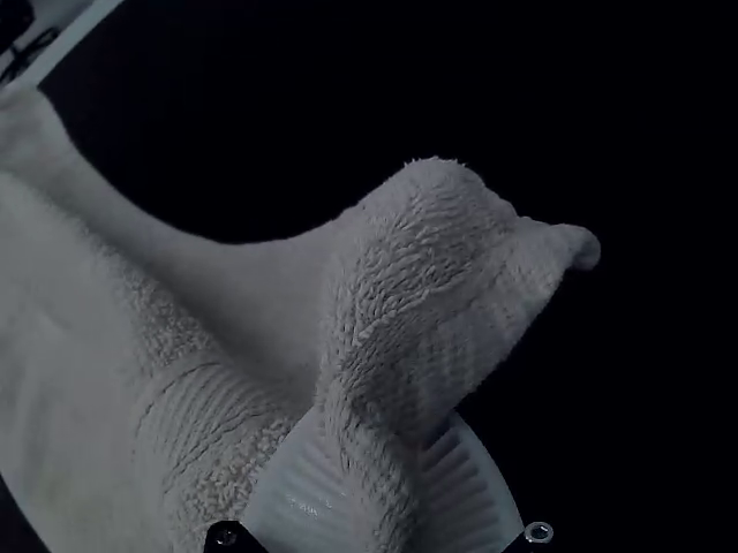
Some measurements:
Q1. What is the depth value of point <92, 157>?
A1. 40.6 cm

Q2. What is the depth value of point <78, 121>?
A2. 46.1 cm

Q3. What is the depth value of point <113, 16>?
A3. 61.5 cm

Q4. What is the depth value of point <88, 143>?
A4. 42.4 cm

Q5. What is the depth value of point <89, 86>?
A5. 50.0 cm

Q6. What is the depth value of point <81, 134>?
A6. 44.2 cm

